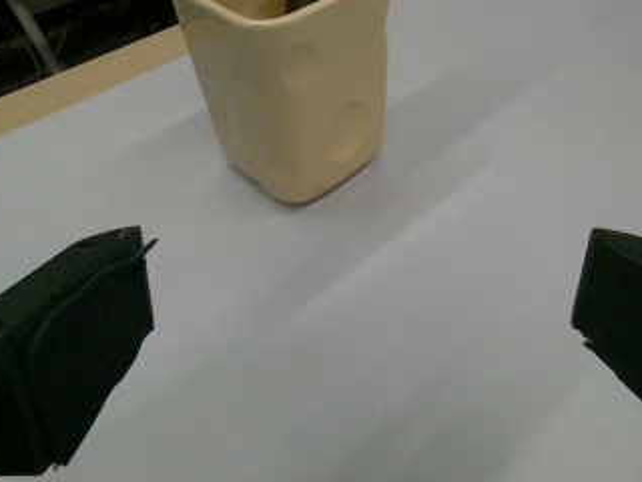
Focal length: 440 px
Point 309,342 is at a depth of 20 cm.
Measured point to point, point 510,45 and point 107,336 are 37 cm apart.
From the lens, point 107,336 is about 8 cm away.
The depth of point 119,304 is 8 cm.
Given point 324,412 and point 432,71, the farther one from the lens is point 432,71.
Point 510,45 lies at roughly 34 cm from the camera.
